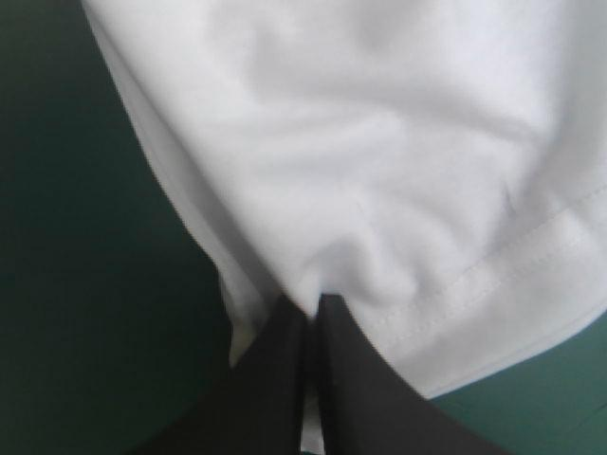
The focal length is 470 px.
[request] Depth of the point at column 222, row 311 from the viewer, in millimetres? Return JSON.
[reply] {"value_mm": 106}
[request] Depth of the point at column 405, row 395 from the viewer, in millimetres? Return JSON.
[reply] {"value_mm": 74}
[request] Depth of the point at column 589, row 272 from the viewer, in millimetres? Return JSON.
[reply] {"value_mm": 110}
